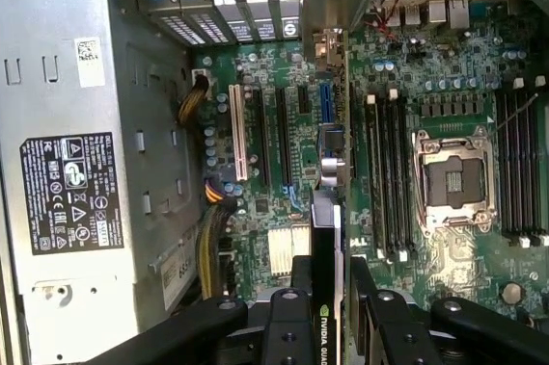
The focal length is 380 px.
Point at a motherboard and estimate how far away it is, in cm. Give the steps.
Position in the image: (447, 207)
Endpoints: (203, 175), (546, 159)
Size in the image = sqrt((546 - 203)^2 + (175 - 159)^2) = 343 px
Real size ≈ 32.0 cm
Distance = focal length * real size / size in the image = 380 * 32.0 / 343 = 35.5 cm
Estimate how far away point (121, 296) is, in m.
0.21
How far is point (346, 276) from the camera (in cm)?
15.2
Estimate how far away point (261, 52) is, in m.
0.35
